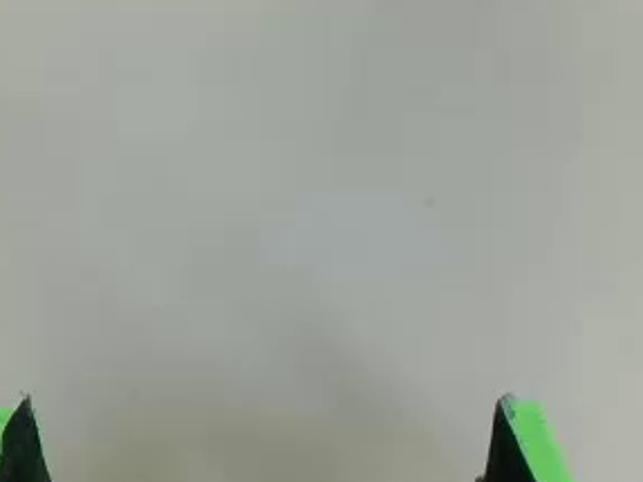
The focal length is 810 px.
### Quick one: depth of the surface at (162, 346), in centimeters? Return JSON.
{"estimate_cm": 25}

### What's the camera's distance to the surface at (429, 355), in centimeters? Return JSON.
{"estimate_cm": 27}

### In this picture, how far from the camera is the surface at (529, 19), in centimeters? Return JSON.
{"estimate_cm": 29}

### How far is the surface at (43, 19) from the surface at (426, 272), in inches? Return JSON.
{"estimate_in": 6}

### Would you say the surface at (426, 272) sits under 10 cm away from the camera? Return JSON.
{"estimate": false}

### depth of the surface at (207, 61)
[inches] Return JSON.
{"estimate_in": 10}

